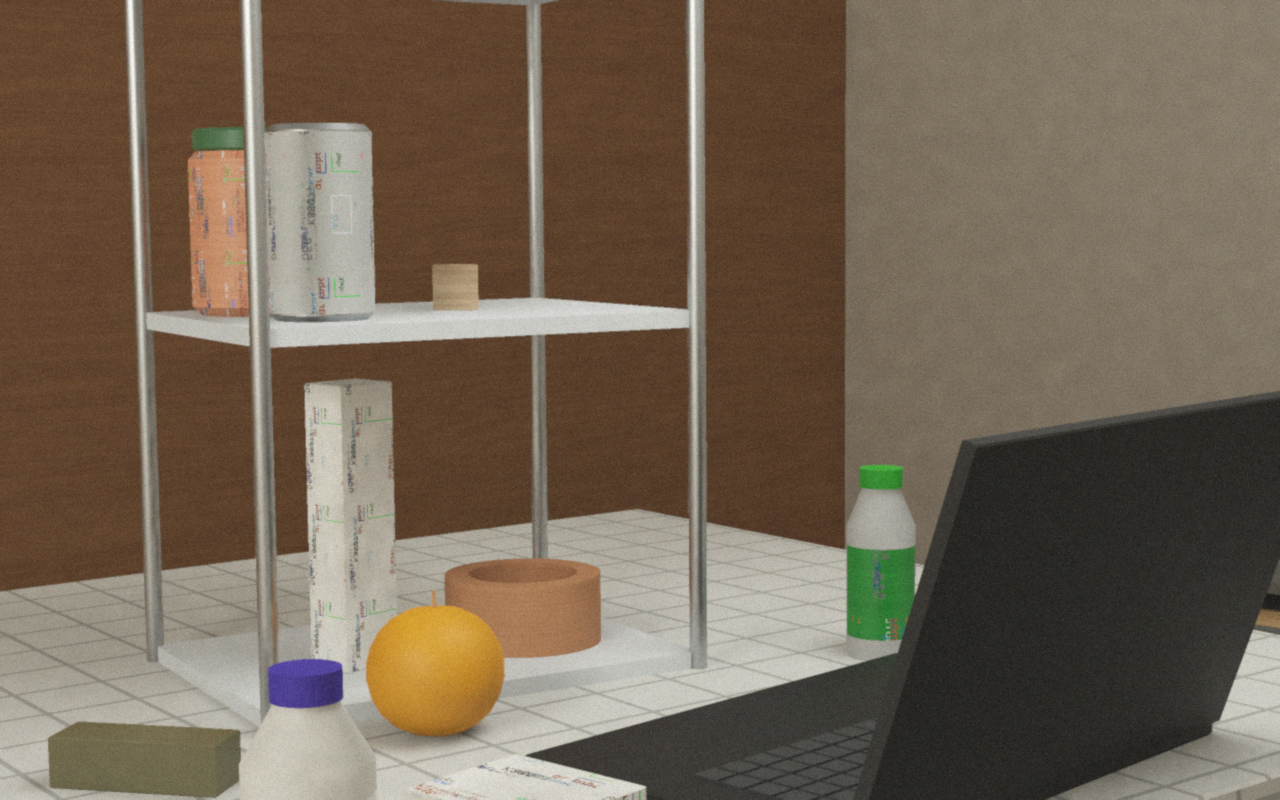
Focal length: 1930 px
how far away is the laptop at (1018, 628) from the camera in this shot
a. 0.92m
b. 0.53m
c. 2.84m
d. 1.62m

a. 0.92m

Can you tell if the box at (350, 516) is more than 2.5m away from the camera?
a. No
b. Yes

a. No

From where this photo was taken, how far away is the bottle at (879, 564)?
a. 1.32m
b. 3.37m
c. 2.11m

a. 1.32m

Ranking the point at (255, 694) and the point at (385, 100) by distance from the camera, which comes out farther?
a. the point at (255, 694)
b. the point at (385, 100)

b. the point at (385, 100)

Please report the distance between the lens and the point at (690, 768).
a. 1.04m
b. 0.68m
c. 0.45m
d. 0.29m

a. 1.04m

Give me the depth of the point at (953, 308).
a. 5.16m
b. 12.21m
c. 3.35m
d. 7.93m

a. 5.16m

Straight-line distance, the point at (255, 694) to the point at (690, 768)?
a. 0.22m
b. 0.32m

b. 0.32m

